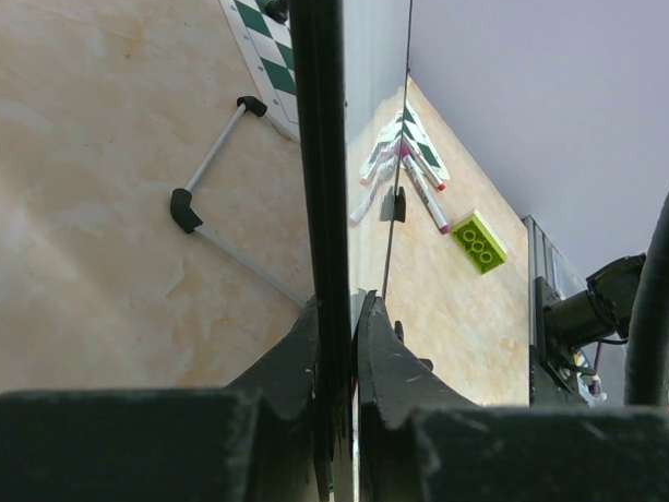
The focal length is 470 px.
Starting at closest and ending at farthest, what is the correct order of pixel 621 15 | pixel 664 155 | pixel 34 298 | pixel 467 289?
pixel 34 298 < pixel 467 289 < pixel 621 15 < pixel 664 155

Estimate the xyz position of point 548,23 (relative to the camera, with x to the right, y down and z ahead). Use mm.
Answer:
(336, -358, 728)

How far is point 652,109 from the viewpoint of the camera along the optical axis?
2.414ft

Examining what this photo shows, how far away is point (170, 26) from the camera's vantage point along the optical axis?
348 mm

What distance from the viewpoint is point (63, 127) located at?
0.771 ft

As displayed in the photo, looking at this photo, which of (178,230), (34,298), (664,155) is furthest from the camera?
(664,155)

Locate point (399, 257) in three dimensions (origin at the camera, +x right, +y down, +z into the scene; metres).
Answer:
(0.059, 0.005, 0.423)

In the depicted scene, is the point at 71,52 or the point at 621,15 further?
the point at 621,15

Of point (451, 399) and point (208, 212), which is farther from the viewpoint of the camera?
point (208, 212)

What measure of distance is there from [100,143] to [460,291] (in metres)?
0.355

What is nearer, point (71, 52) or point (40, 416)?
point (40, 416)

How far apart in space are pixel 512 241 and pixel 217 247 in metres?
0.556

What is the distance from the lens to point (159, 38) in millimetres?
329

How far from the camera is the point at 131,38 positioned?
30.7 cm

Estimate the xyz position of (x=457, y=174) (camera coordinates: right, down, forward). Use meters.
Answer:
(0.181, -0.113, 0.689)

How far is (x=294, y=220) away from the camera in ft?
1.100

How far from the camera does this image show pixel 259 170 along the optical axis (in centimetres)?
33.7

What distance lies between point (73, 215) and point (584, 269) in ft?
2.959

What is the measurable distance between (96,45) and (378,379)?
287mm

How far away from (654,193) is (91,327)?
0.889 metres

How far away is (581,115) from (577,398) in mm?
475

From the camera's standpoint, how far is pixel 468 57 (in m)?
0.787

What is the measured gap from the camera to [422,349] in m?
0.374
